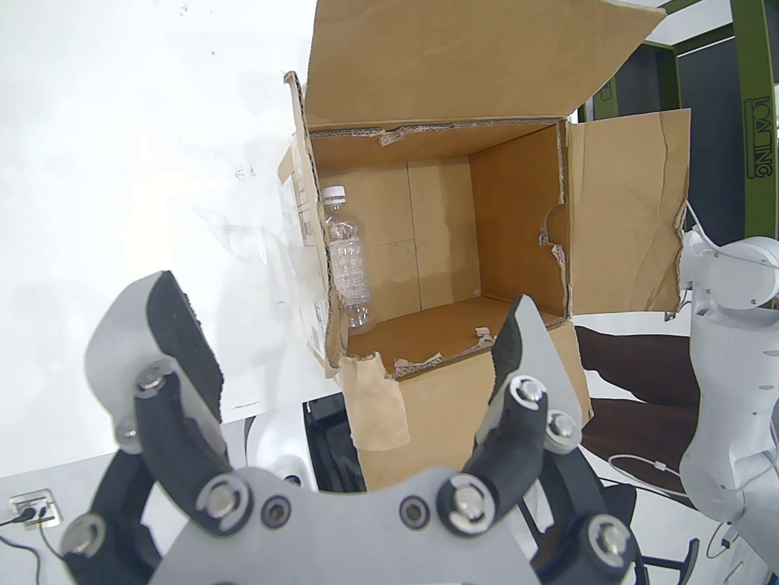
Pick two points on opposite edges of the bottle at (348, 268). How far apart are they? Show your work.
Actual size ≈ 19.2 cm
Endpoints: (336, 186), (359, 333)
Apparent size = √((359 − 336)² + (333 − 186)²) = 149 px
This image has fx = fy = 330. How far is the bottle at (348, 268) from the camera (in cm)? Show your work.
Distance from the camera = focal length × actual size ÷ apparent size = 330 × 19.2 ÷ 149 = 42.5 cm
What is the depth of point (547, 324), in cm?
38.6
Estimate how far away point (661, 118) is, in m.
0.33
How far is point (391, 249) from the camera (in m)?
0.47
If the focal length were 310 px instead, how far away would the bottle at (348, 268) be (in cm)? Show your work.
Distance from the camera = focal length × actual size ÷ apparent size = 310 × 19.2 ÷ 149 = 39.9 cm
